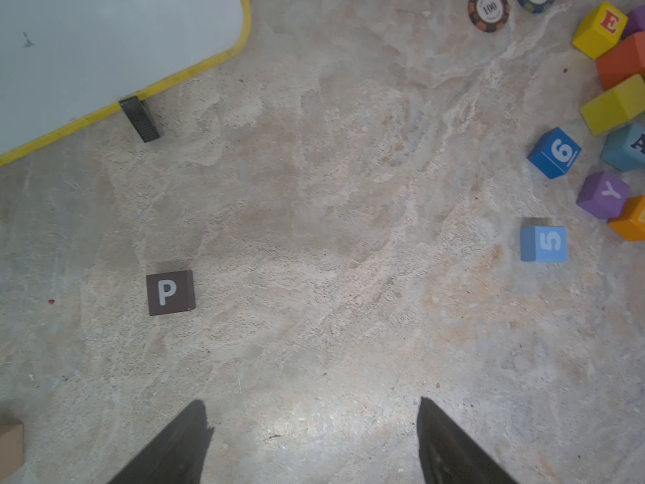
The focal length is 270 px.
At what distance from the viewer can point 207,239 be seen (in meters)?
0.216

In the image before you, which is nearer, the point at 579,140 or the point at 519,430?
the point at 519,430

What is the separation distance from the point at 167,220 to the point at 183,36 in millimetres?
127

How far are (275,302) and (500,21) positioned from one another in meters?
0.319

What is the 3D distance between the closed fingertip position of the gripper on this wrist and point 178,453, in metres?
0.043

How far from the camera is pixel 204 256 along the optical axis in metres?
0.215

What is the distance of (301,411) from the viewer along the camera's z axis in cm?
21.4

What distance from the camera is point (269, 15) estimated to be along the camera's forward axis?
9.43 inches

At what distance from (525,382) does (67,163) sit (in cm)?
41.8

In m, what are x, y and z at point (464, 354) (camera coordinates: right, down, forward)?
(0.124, 0.093, 0.236)

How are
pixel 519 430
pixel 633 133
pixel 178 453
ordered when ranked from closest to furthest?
pixel 178 453 < pixel 519 430 < pixel 633 133

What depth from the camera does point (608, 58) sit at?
10.73 inches

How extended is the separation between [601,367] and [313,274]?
27.9 centimetres

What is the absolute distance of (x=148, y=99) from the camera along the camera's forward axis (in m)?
0.220

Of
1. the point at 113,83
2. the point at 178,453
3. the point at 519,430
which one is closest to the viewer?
the point at 178,453

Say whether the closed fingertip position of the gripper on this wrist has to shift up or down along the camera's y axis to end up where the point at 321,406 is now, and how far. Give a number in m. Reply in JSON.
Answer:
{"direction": "down", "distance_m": 0.072}

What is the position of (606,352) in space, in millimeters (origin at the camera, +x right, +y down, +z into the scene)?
(263, 96, 254)

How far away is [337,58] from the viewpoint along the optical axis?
0.245 metres

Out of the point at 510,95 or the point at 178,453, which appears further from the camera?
the point at 510,95

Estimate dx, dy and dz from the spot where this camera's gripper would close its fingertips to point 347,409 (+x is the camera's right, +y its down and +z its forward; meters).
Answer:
(0.023, 0.075, 0.126)

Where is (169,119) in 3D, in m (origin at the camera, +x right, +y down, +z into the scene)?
(-0.125, -0.092, 0.220)

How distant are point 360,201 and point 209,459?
0.749 ft

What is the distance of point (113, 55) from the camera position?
0.193m

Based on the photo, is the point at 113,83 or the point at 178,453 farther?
the point at 113,83

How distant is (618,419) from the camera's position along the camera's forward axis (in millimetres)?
249

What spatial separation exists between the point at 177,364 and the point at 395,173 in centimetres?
23.3

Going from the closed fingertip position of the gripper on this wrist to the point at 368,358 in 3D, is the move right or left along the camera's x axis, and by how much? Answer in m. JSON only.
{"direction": "right", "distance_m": 0.041}
